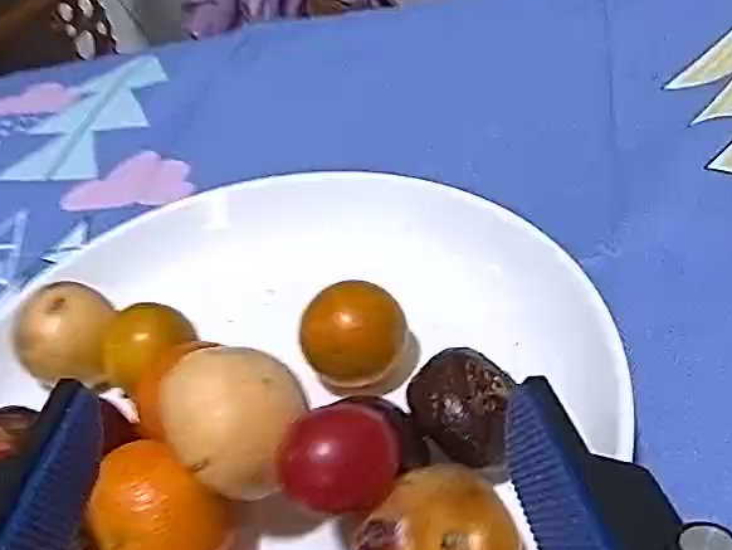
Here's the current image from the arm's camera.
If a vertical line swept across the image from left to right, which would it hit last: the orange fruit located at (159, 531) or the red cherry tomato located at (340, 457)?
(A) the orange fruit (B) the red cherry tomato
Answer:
(B) the red cherry tomato
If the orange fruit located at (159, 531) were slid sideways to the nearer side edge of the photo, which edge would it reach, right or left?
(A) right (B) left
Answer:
(B) left
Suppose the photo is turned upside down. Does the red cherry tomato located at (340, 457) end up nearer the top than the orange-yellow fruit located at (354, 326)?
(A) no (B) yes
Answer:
(B) yes
